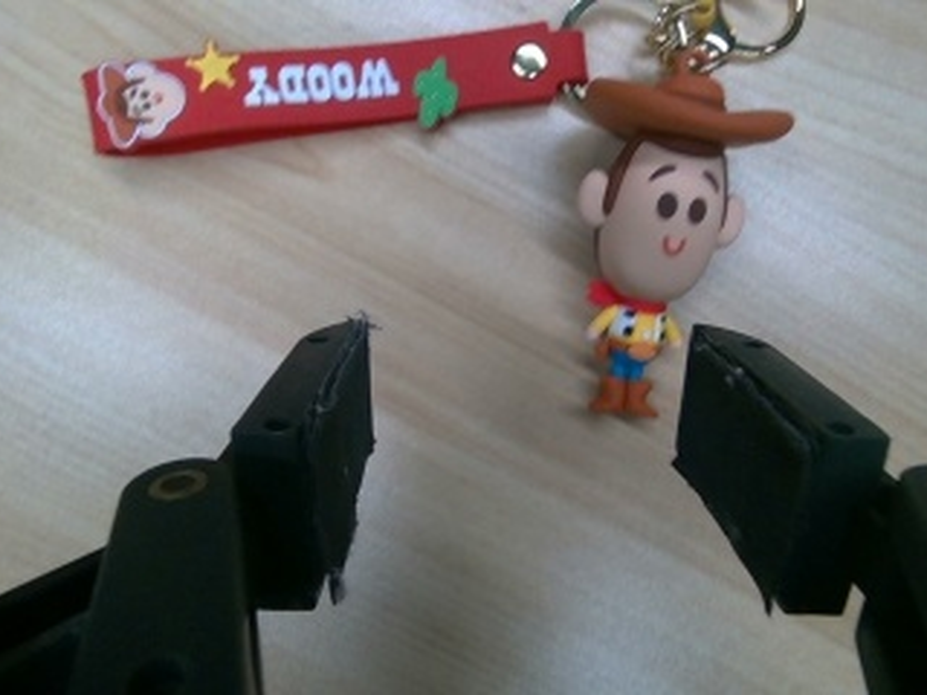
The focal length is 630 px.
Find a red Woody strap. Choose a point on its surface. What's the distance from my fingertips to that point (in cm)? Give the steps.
Where the fingertips would meet: at (523, 383), depth ~ 11.2 cm
Red Woody strap: at (207, 99), depth ~ 13.1 cm
Forward = object depth - fingertip depth = 13.1 - 11.2 = 1.9 cm
Right of the fingertips ~ -6.5 cm
Down from the fingertips ~ -5.8 cm
Distance = sqrt(forward**2 + right**2 + down**2) = sqrt(1.9**2 + (-6.5)**2 + (-5.8)**2) = 8.9 cm
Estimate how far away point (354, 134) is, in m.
0.145
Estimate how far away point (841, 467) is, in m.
0.070
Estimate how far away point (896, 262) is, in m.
0.148
